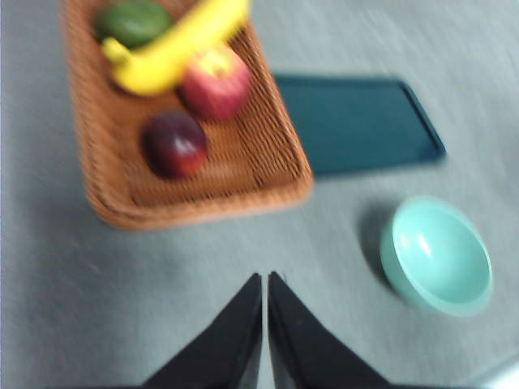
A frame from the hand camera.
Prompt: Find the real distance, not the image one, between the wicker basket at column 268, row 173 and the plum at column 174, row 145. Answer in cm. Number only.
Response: 10.7

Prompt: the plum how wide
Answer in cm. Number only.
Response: 5.6

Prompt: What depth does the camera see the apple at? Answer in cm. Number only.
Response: 35.5

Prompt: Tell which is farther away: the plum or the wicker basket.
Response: wicker basket

